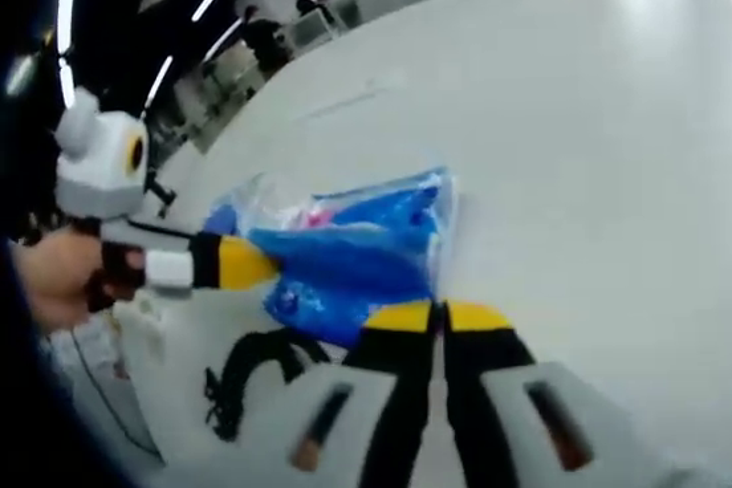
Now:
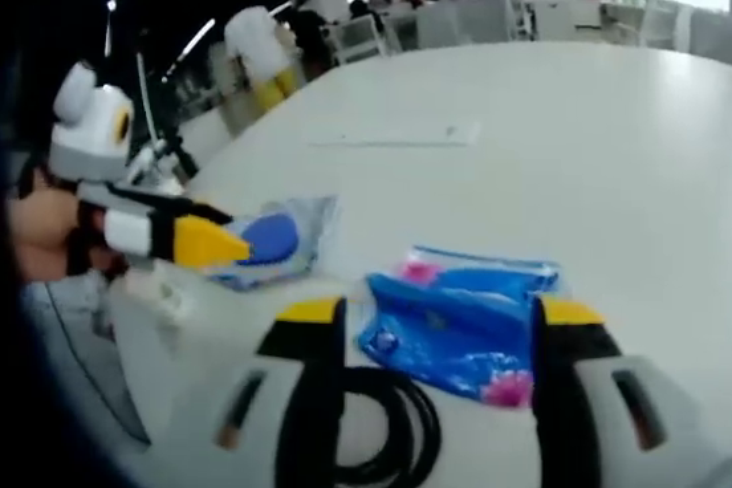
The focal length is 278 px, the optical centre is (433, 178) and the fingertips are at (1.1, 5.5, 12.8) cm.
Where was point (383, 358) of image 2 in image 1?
[286, 318]
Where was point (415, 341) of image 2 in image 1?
[310, 294]
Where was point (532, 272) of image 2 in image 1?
[418, 186]
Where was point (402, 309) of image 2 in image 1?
[298, 264]
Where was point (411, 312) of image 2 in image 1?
[306, 265]
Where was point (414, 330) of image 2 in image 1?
[308, 283]
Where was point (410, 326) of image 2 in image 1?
[308, 281]
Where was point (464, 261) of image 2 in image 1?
[358, 197]
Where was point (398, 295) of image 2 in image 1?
[287, 250]
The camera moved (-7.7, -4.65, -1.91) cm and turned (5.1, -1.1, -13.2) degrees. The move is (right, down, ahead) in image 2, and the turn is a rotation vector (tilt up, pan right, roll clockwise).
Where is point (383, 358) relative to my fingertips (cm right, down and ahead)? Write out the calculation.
Same point in image 1: (286, 318)
Lens distortion: too large to triangulate
Depth by eye ≈ 16.1 cm
Right of the camera ≈ -3.5 cm
Down from the camera ≈ 12.5 cm
Offset = (right, down, depth) − fingertips = (-3.5, 12.5, 16.1) − (1.1, 5.5, 12.8) = (-4.6, 7.0, 3.3) cm
Between the fingers? no
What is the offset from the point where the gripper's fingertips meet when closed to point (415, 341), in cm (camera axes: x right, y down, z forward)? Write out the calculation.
Same point in image 1: (310, 294)
Lens distortion: too large to triangulate
Depth by eye ≈ 16.5 cm
Right of the camera ≈ -1.2 cm
Down from the camera ≈ 11.1 cm
Offset = (right, down, depth) − fingertips = (-1.2, 11.1, 16.5) − (1.1, 5.5, 12.8) = (-2.3, 5.6, 3.7) cm
Between the fingers? no
